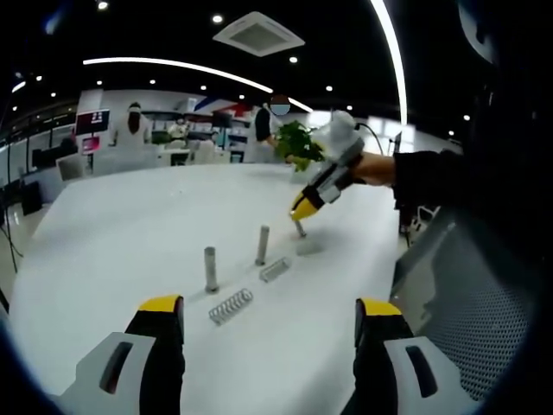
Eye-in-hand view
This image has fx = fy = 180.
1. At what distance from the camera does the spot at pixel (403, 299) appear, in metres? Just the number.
0.236
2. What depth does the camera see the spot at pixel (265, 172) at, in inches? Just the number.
44.9
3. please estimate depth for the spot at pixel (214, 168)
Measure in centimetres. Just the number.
110.3
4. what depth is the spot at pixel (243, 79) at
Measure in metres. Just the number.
3.596
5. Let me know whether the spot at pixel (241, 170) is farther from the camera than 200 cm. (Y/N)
N
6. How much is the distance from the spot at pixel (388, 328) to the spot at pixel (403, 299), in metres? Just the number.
0.255
